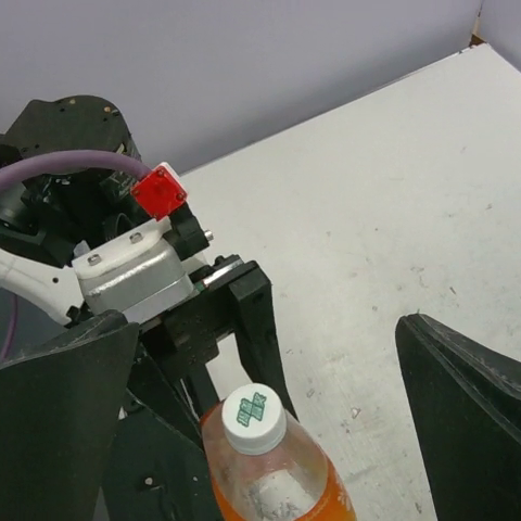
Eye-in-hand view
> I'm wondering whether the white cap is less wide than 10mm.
Nope
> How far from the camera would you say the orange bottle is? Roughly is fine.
227mm
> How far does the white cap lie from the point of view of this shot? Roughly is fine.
225mm
